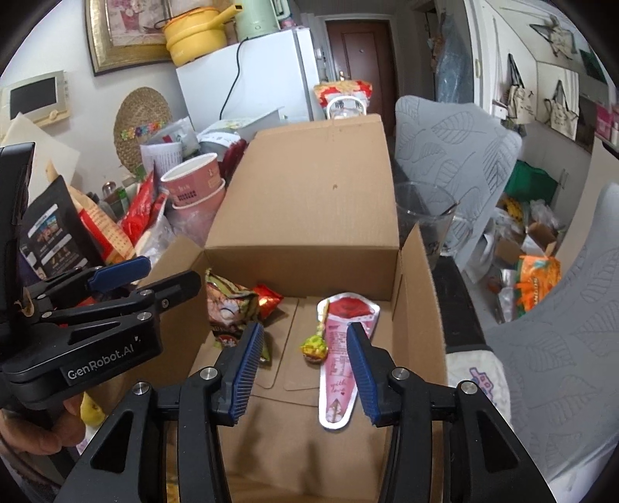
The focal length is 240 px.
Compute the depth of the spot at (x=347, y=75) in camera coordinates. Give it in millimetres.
2559 mm
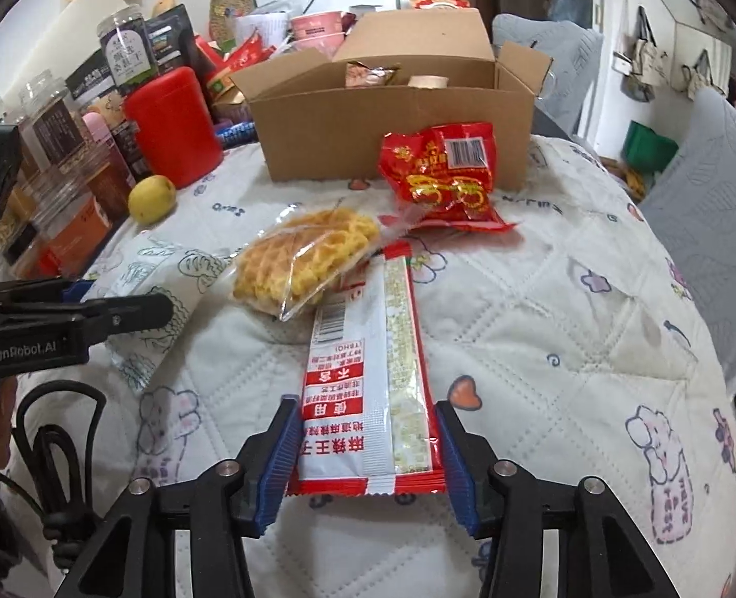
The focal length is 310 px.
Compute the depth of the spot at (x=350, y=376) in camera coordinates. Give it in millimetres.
124 mm
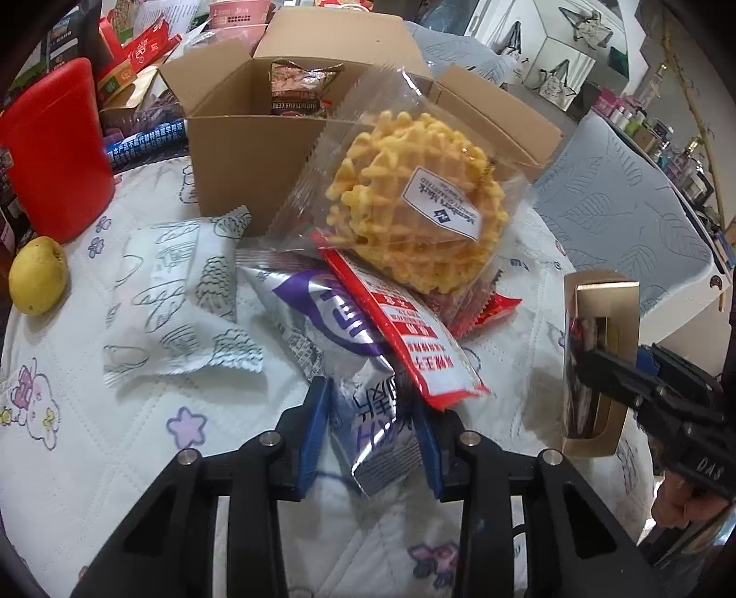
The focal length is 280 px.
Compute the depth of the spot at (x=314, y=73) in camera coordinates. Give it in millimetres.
194 mm
